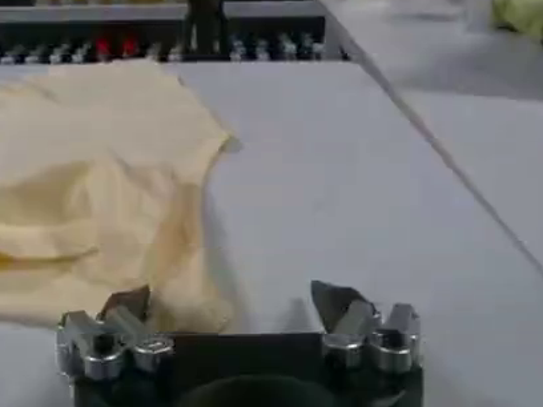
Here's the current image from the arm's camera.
**Let me know the depth of the spot at pixel x=454, y=264. Report lengths in inches. Answer in JSON.**
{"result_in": 10.7}

**Find the depth of the spot at pixel x=29, y=142. Report lengths in inches. Answer in JSON.**
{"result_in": 14.4}

**In terms of depth, which comes first from the camera: the spot at pixel x=123, y=240 or the spot at pixel x=20, y=45? Answer in JSON.**
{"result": "spot at pixel x=123, y=240"}

**Depth reading at the spot at pixel x=177, y=206, in inches? Answer in JSON.**
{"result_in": 11.1}

**Is the spot at pixel x=421, y=41 more than 10 in from where the picture was taken? Answer in JSON.**
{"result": true}

**Please verify whether the lens is less than 30 in from the spot at pixel x=15, y=176. Answer in JSON.**
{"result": true}

**Length of the straight line joining the spot at pixel x=29, y=142 and the spot at pixel x=20, y=45, in inches? Answer in JSON.**
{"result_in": 47.7}

